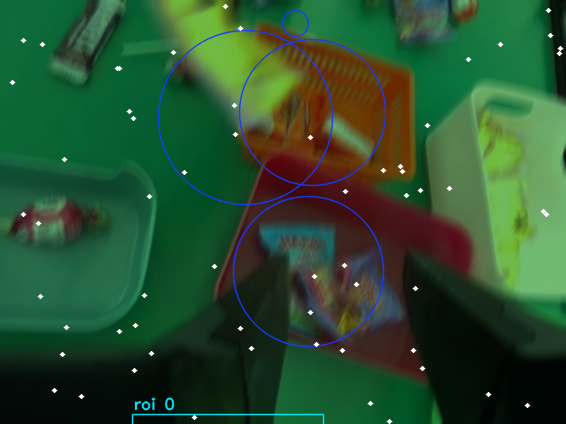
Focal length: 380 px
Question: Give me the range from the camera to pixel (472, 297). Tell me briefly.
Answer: Close to 7.3 centimetres.

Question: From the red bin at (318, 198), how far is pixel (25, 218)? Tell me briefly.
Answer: Straight line: 21.2 centimetres.

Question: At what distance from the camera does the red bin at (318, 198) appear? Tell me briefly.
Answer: 32.5 centimetres.

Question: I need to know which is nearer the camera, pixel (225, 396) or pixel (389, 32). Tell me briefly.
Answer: Pixel (225, 396), I think.

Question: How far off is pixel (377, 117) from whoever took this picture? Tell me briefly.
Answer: That's 38.0 centimetres.

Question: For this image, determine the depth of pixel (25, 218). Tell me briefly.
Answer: Somewhere near 26.6 centimetres.

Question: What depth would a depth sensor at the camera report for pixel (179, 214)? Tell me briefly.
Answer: 31.5 centimetres, roughly.

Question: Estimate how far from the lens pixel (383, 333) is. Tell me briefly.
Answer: 32.9 centimetres or so.

